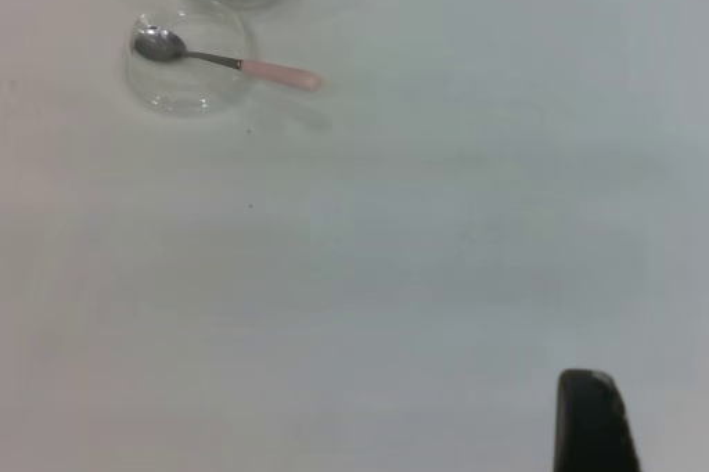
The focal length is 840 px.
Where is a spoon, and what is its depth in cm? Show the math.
Location: (158, 44)
Opposite edges: (135, 39), (319, 85)
Span in pixels = sqrt((319 - 135)^2 + (85 - 39)^2) = 190 px
Real span: about 12.6 cm
Depth = focal length * real span / span in pixels = 840 * 12.6 / 190 = 55.7 cm
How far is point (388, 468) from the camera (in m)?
0.439
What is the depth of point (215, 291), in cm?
48.1
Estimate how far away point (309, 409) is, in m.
0.452
